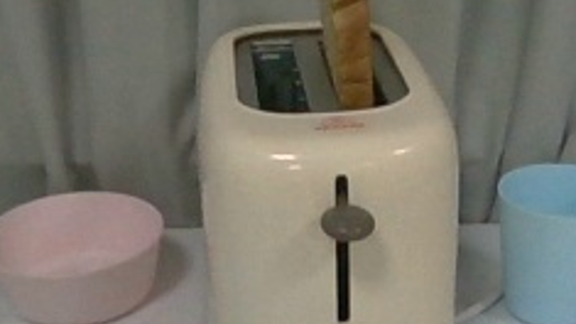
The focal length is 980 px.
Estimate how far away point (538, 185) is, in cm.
61.1
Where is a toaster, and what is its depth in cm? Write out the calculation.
Position in the image: (327, 200)
Opposite edges: (204, 218), (457, 218)
Apparent span = 457 - 204 = 253 px
Physical span ≈ 12.5 cm
Depth = focal length * physical span / apparent span = 980 * 12.5 / 253 = 48.4 cm
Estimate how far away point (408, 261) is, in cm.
47.4
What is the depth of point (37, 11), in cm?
61.1
